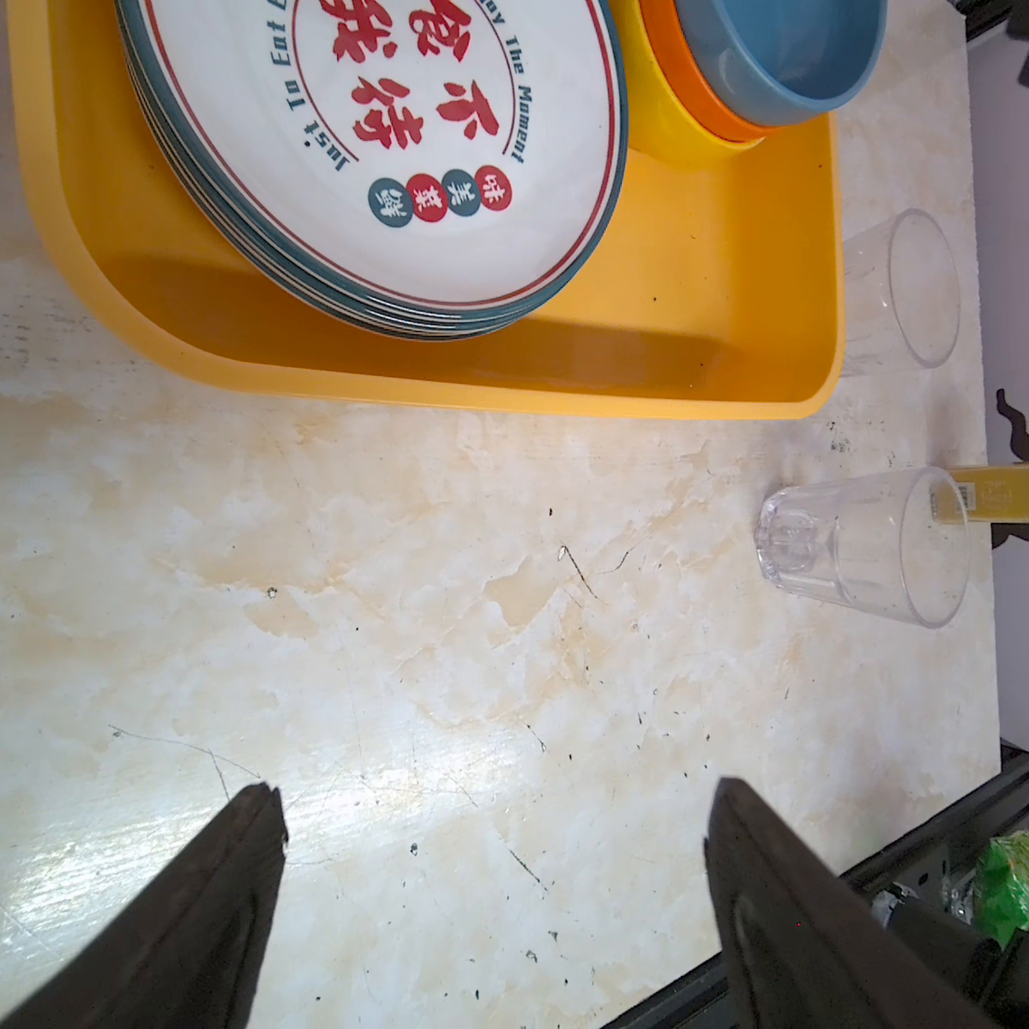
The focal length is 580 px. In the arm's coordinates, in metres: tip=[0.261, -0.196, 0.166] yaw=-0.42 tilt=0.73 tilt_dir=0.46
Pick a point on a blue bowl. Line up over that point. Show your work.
Blue bowl: at (785, 55)
Going straight down, the gripper lands at: (286, 655)
Error right in the picture ≈ 0.217 m
Error up in the picture ≈ 0.268 m
Picture right, in the arm's axes = (cos(yaw), sin(yaw)) = (cos(-0.42), sin(-0.42)) = (0.913, -0.408)
Picture up, in the arm's axes = (-sin(yaw), cos(yaw)) = (0.408, 0.913)
Move = error right × picture right + error up × picture up = 0.217 × (0.913, -0.408) + 0.268 × (0.408, 0.913) = (0.307, 0.156) m
Target = tip + move = (0.261, -0.196) + (0.307, 0.156) = (0.568, -0.040) m
Distance to move = √(0.307² + 0.156²) = 0.344 m
Lined up already (within 0.02 m)? 0.344 ≥ 0.02, so no
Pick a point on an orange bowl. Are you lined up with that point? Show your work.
Orange bowl: at (700, 101)
Going straight down, the gripper lands at: (286, 655)
Error right in the picture ≈ 0.159 m
Error up in the picture ≈ 0.226 m
Picture right, in the arm's axes = (cos(yaw), sin(yaw)) = (cos(-0.42), sin(-0.42)) = (0.913, -0.408)
Picture up, in the arm's axes = (-sin(yaw), cos(yaw)) = (0.408, 0.913)
Move = error right × picture right + error up × picture up = 0.159 × (0.913, -0.408) + 0.226 × (0.408, 0.913) = (0.237, 0.141) m
Target = tip + move = (0.261, -0.196) + (0.237, 0.141) = (0.498, -0.055) m
Distance to move = √(0.237² + 0.141²) = 0.276 m
Lined up (within 0.02 m)? 0.276 ≥ 0.02, so no
